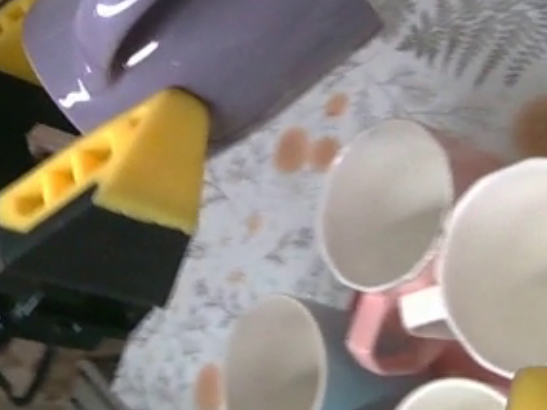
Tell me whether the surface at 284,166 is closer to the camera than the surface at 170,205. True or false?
false
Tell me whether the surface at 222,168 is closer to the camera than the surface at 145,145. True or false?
false
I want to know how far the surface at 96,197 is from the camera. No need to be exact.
about 8 inches
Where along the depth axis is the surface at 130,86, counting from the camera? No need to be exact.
about 8 inches
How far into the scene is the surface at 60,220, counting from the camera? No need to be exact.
about 8 inches
